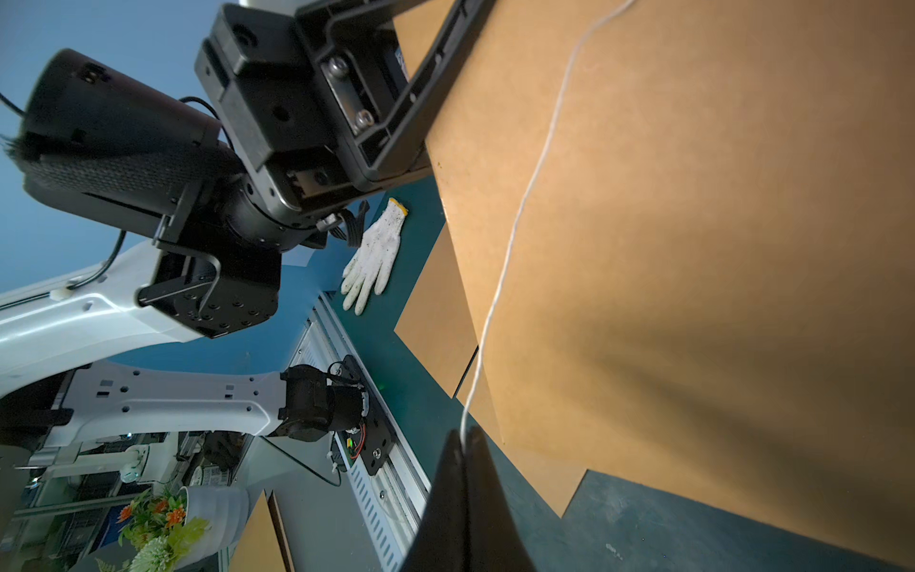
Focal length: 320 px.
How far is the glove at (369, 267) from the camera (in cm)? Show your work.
Real size ≈ 23.5 cm
Endpoints: (346, 310), (404, 207)
Size in the image = √((404 - 346)² + (310 - 207)²) = 118 px
Depth = focal length × real size / size in the image = 320 × 23.5 / 118 = 63.7 cm
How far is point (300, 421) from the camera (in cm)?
44.1
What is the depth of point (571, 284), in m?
0.116
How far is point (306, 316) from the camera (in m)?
0.782
